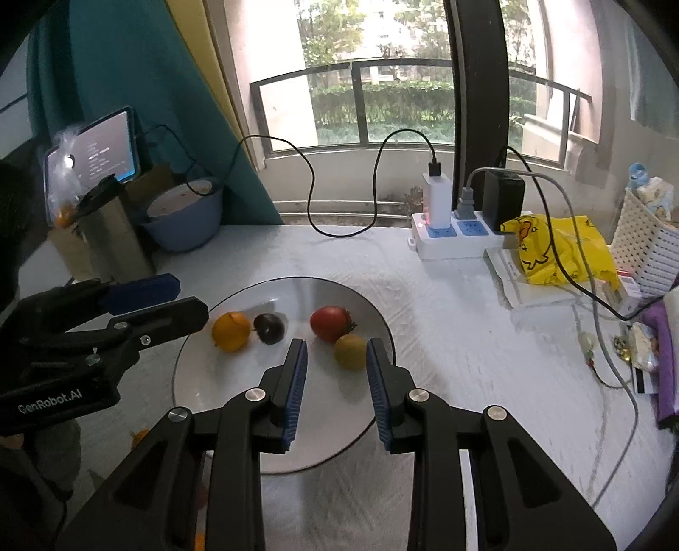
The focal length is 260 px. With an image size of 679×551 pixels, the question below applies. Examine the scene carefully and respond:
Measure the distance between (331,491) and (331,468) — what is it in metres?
0.017

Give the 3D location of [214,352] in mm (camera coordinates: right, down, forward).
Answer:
(-110, 68, 211)

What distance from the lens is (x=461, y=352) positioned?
0.189 meters

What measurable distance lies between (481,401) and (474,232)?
19.3cm

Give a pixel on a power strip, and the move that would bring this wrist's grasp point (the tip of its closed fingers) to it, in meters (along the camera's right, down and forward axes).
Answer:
(450, 237), offset (0.127, -0.080, 0.141)

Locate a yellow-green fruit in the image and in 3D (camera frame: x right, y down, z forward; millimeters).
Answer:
(350, 352), at (10, 54, 181)

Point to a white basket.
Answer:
(645, 254)

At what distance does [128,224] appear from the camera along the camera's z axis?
10.48 inches

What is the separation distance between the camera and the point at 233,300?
23.5 centimetres

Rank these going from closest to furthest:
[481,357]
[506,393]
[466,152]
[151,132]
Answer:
[506,393] → [481,357] → [466,152] → [151,132]

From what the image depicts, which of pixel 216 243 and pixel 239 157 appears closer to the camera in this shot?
pixel 239 157

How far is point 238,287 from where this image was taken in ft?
0.960

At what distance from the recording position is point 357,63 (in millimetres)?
1283

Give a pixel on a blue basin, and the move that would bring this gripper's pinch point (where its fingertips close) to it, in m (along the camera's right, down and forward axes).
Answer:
(186, 219), offset (-0.213, -0.117, 0.192)

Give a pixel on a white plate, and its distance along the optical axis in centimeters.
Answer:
(324, 417), 16.4 centimeters

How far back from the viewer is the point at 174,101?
0.914 ft

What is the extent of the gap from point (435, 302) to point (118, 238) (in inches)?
15.44

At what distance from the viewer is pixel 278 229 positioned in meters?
0.388

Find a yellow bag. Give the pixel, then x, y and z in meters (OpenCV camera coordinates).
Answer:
(560, 250), at (0.204, -0.024, 0.171)

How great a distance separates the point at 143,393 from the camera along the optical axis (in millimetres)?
187

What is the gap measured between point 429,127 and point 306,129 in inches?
34.84

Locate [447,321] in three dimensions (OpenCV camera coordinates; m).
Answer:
(0.100, 0.040, 0.216)

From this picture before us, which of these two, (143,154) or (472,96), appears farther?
(143,154)
